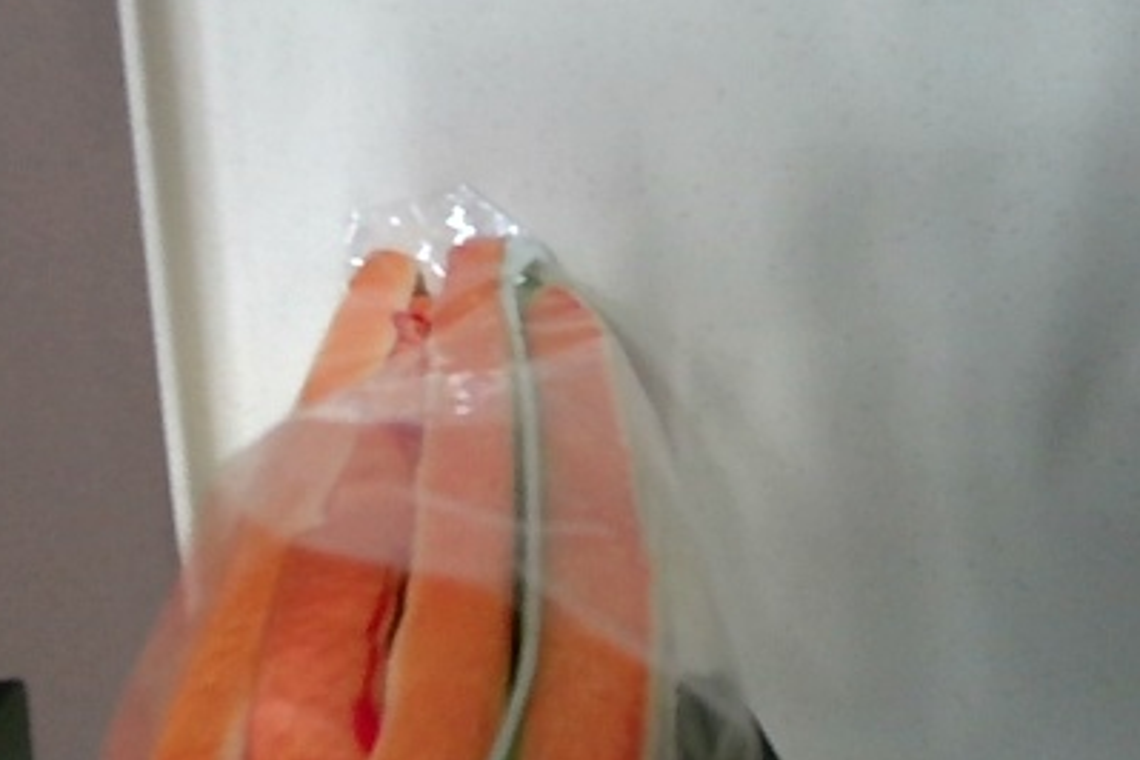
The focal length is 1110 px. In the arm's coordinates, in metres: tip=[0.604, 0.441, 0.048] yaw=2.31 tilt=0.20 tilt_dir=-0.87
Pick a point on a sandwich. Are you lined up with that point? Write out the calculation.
Sandwich: pixel (415, 678)
Where the gripper would land: (364, 688)
Offset right in the image ≈ 0.015 m
Offset up in the image ≈ 0.018 m
Image right, in the arm's axes = (cos(yaw), sin(yaw)) = (cos(2.31), sin(2.31)) = (-0.674, 0.739)
Image up, in the arm's axes = (-sin(yaw), cos(yaw)) = (-0.739, -0.674)
Move = offset right × image right + offset up × image up = 0.015 × (-0.674, 0.739) + 0.018 × (-0.739, -0.674) = (-0.023, -0.001) m
Target = tip + move = (0.604, 0.441) + (-0.023, -0.001) = (0.581, 0.440) m
Length of the move = √((-0.023)² + (-0.001)²) = 0.023 m
Lined up (within 0.02 m)? 0.023 ≥ 0.02, so no
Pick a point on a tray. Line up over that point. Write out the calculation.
Tray: pixel (875, 78)
Where the gripper would land: (364, 688)
Offset right in the image ≈ 0.075 m
Offset up in the image ≈ 0.086 m
Image right, in the arm's axes = (cos(yaw), sin(yaw)) = (cos(2.31), sin(2.31)) = (-0.674, 0.739)
Image up, in the arm's axes = (-sin(yaw), cos(yaw)) = (-0.739, -0.674)
Move = offset right × image right + offset up × image up = 0.075 × (-0.674, 0.739) + 0.086 × (-0.739, -0.674) = (-0.114, -0.003) m
Target = tip + move = (0.604, 0.441) + (-0.114, -0.003) = (0.490, 0.438) m
Length of the move = √((-0.114)² + (-0.003)²) = 0.114 m
Lined up before moving (within 0.02 m)? 0.114 ≥ 0.02, so no
